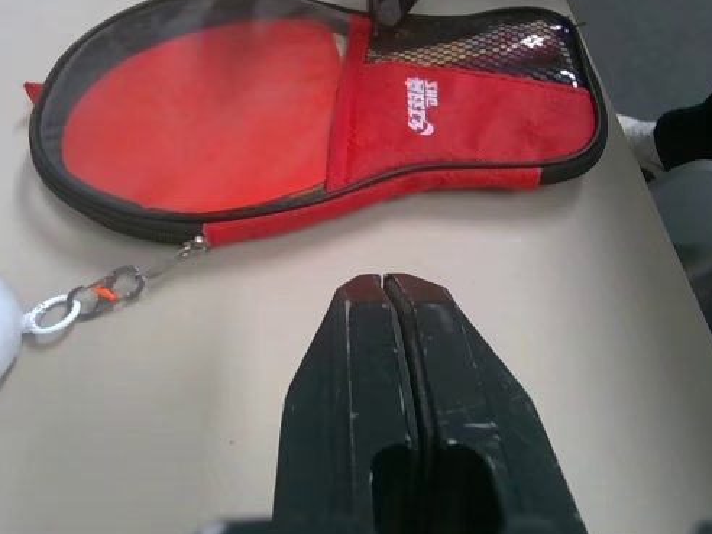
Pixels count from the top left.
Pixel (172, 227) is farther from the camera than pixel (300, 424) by eighteen centimetres.
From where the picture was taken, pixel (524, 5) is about thirty-three centimetres away.
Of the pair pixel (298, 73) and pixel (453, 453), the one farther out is pixel (298, 73).
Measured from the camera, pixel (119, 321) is twenty-three centimetres away.
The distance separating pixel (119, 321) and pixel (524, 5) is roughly twenty-eight centimetres.
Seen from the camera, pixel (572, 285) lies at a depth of twenty-four centimetres.
